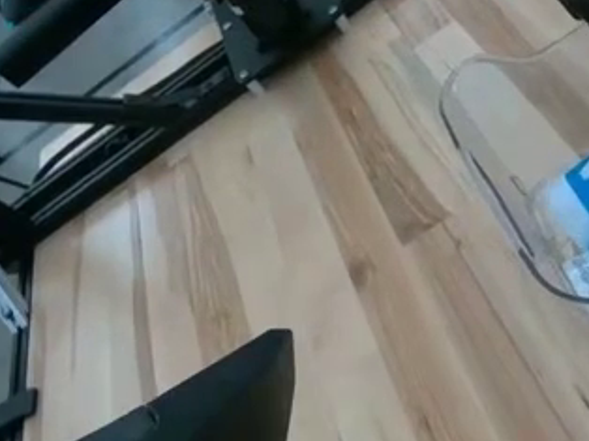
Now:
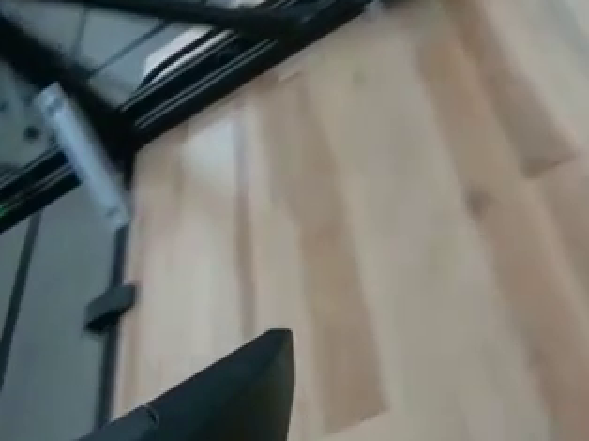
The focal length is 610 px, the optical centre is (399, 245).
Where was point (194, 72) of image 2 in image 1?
[85, 164]
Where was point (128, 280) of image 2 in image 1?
[29, 385]
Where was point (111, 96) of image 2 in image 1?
[5, 194]
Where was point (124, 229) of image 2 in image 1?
[23, 332]
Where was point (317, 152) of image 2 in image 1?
[209, 235]
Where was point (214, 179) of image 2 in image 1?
[111, 270]
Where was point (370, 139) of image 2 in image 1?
[258, 217]
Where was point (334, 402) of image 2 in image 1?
out of view
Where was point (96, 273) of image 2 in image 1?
out of view
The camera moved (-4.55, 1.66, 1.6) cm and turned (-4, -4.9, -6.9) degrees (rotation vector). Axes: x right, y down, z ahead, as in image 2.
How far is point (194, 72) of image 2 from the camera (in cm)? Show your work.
In image 1: (85, 164)
Lens distortion: small
Without the rotation = (85, 164) rotated by (4, 4.9, 6.9) degrees = (159, 91)
Disparity in x = 159 − 194 = -35 px
Pixels from centre = 159 − 399 = -240 px
Depth = (focal length × move right − pixels from centre × move ahead) ÷ disparity = (610 × (-4.55) − (-240) × 1.6) ÷ (-35) = (-2775.5 − (-384)) ÷ (-35) = -2391.5 ÷ (-35) = 68.3 cm
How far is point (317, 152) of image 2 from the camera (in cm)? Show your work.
In image 1: (209, 235)
Lens distortion: small
Without the rotation = (209, 235) rotated by (4, 4.9, 6.9) degrees = (269, 174)
Disparity in x = 269 − 317 = -48 px
Pixels from centre = 269 − 399 = -130 px
Depth = (focal length × move right − pixels from centre × move ahead) ÷ disparity = (610 × (-4.55) − (-130) × 1.6) ÷ (-48) = (-2775.5 − (-208)) ÷ (-48) = -2567.5 ÷ (-48) = 53.5 cm
